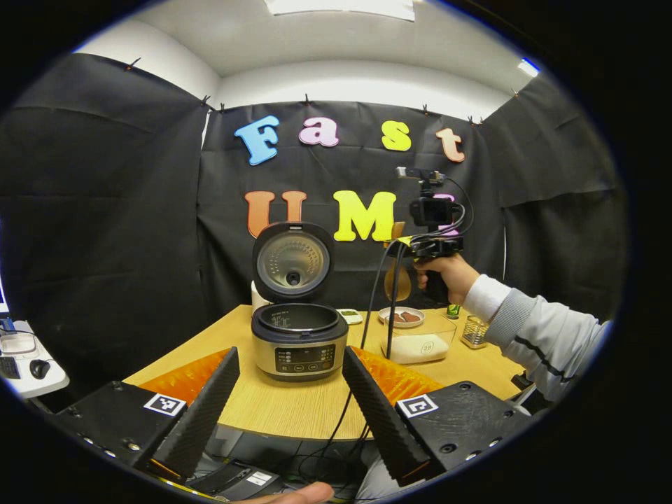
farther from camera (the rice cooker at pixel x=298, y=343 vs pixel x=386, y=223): pixel x=386, y=223
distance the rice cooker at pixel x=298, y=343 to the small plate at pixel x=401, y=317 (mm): 550
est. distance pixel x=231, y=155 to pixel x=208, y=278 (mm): 789
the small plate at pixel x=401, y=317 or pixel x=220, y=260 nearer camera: small plate at pixel x=401, y=317
